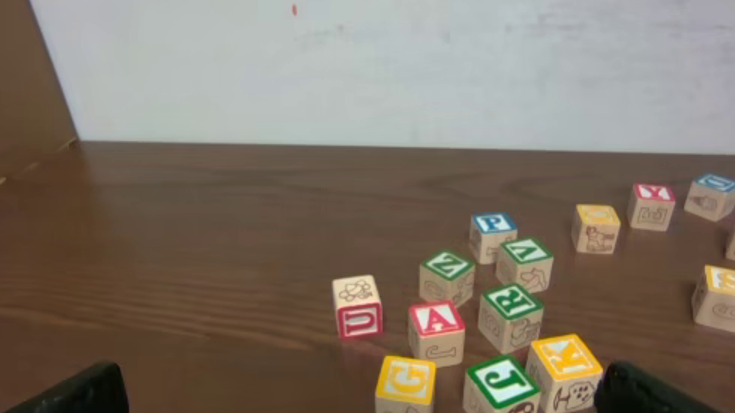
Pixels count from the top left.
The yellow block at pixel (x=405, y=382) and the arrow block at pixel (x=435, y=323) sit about 5.0 centimeters from each other.
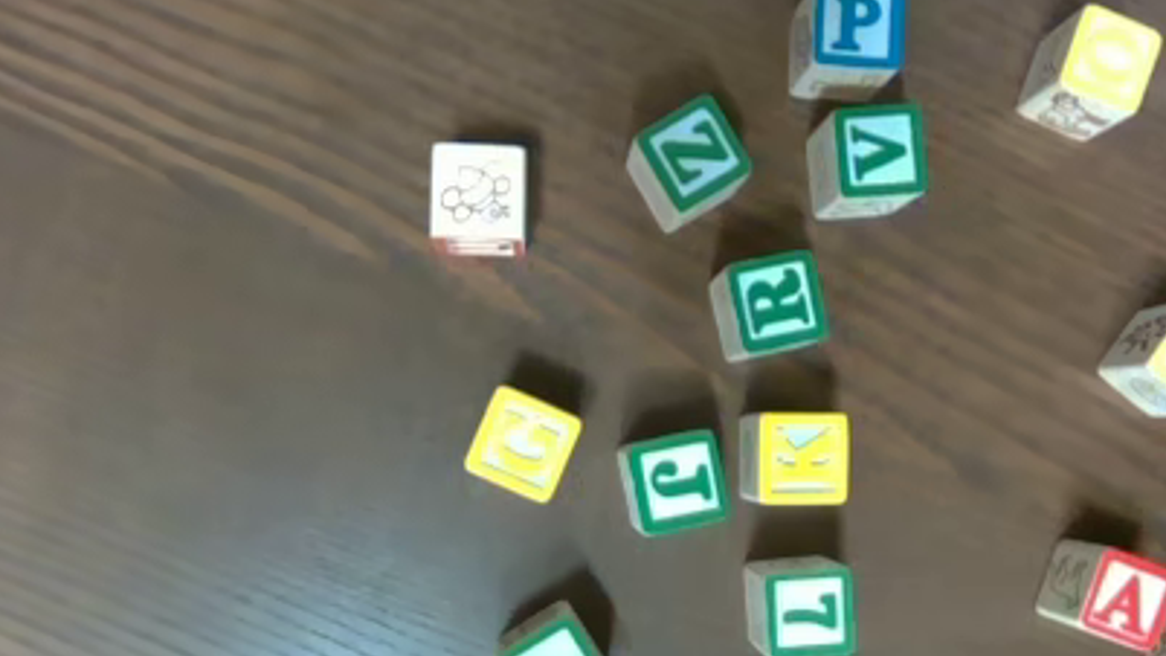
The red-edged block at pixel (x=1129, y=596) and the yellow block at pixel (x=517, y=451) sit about 21.5 centimeters from each other.
